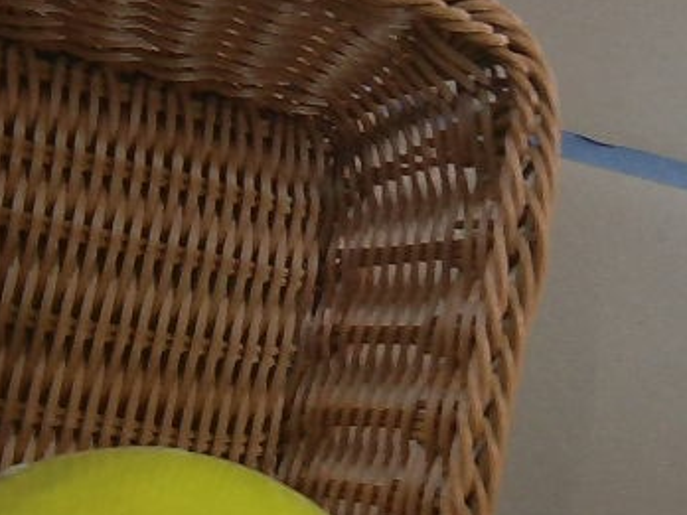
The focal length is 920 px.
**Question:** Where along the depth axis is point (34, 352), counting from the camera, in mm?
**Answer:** 250

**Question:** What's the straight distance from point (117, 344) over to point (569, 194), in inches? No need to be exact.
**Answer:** 7

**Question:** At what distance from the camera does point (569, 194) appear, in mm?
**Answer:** 326

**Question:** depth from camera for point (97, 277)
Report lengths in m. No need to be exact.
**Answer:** 0.26

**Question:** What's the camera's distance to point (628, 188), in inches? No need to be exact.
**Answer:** 13

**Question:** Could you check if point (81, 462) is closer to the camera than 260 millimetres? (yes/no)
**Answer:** yes

